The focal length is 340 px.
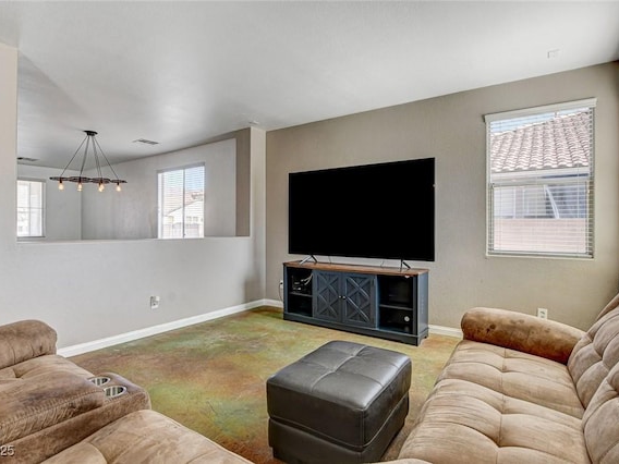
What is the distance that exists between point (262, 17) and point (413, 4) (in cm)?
102

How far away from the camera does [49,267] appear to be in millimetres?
3064

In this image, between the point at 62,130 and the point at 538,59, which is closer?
the point at 538,59

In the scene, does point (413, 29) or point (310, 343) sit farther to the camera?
point (310, 343)

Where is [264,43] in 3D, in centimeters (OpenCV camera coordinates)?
(-36, -150, 272)

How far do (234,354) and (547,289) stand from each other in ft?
9.94

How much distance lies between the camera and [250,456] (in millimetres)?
1774

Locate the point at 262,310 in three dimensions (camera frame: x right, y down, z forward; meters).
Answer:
(-0.68, 1.13, 4.91)

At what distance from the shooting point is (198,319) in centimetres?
436

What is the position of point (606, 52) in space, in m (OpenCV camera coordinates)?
(2.45, -1.48, 2.89)

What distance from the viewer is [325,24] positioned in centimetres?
248

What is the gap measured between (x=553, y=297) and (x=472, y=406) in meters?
2.55

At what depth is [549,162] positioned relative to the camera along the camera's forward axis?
10.9ft

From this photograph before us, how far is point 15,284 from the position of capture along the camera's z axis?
112 inches

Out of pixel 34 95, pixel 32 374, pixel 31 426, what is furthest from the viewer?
pixel 34 95

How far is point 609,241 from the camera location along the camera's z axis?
10.0 ft

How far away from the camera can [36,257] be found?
2.98m

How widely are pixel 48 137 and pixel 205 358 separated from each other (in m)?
4.94

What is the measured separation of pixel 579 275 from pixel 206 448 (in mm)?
3493

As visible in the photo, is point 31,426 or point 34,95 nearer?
point 31,426

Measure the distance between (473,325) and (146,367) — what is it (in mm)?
2608

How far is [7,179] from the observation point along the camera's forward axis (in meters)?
2.78

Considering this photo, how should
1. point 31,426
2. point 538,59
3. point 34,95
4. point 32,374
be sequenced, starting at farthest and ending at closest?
point 34,95
point 538,59
point 32,374
point 31,426
